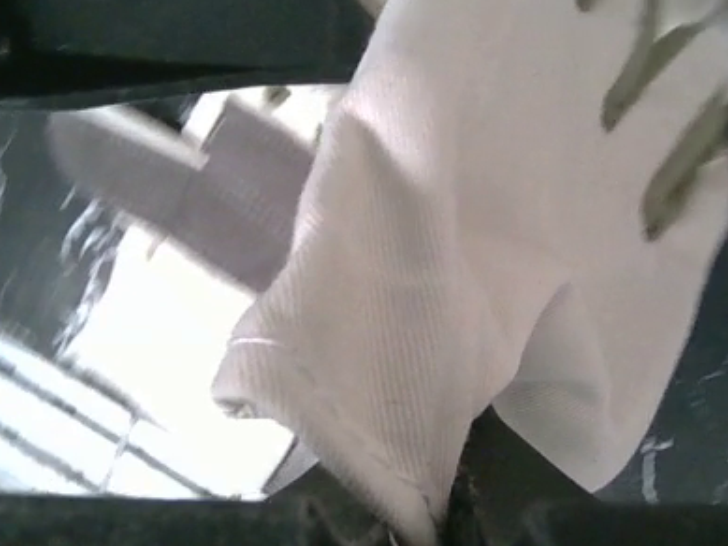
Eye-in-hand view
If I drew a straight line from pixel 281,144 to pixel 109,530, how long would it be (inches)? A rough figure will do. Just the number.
14
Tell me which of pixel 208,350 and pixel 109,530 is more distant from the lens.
pixel 208,350
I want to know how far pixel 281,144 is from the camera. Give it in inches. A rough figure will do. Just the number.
15
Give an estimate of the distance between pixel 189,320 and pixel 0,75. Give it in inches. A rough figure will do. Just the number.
10
